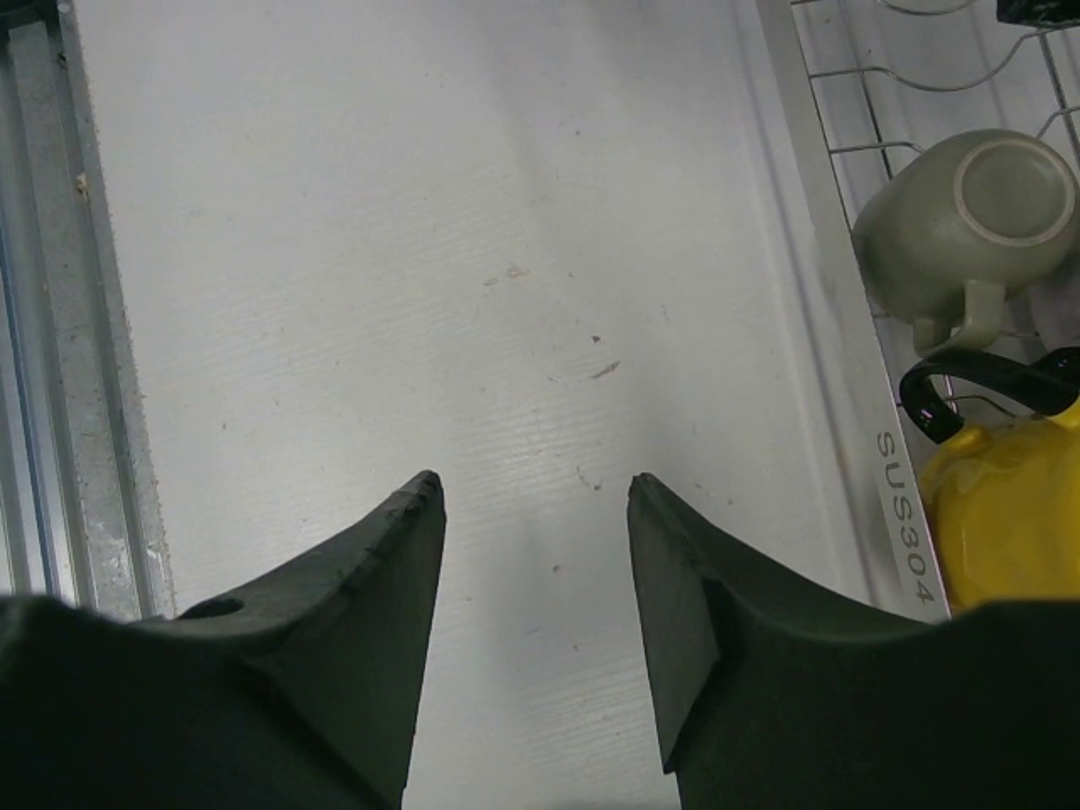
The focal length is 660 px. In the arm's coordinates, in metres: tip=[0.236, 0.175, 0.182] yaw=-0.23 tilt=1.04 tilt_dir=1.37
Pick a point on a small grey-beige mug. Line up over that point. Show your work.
Small grey-beige mug: pixel (976, 220)
Where the gripper would land: (558, 500)
Gap right in the image ≈ 0.146 m
Gap up in the image ≈ 0.093 m
Image right, in the arm's axes = (cos(yaw), sin(yaw)) = (cos(-0.23), sin(-0.23)) = (0.974, -0.228)
Image up, in the arm's axes = (-sin(yaw), cos(yaw)) = (0.228, 0.974)
Move = gap right × image right + gap up × image up = 0.146 × (0.974, -0.228) + 0.093 × (0.228, 0.974) = (0.163, 0.057) m
Target = tip + move = (0.236, 0.175) + (0.163, 0.057) = (0.399, 0.232) m
Length of the move = √(0.163² + 0.057²) = 0.173 m
Lined up to begin with (within 0.02 m)? 0.173 ≥ 0.02, so no
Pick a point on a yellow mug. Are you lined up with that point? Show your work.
Yellow mug: pixel (999, 488)
Where the gripper would land: (558, 500)
Gap right in the image ≈ 0.145 m
Gap up in the image ≈ 0.001 m
Image right, in the arm's axes = (cos(yaw), sin(yaw)) = (cos(-0.23), sin(-0.23)) = (0.974, -0.228)
Image up, in the arm's axes = (-sin(yaw), cos(yaw)) = (0.228, 0.974)
Move = gap right × image right + gap up × image up = 0.145 × (0.974, -0.228) + 0.001 × (0.228, 0.974) = (0.141, -0.032) m
Target = tip + move = (0.236, 0.175) + (0.141, -0.032) = (0.377, 0.143) m
Length of the move = √(0.141² + (-0.032)²) = 0.145 m
Lined up (within 0.02 m)? 0.145 ≥ 0.02, so no
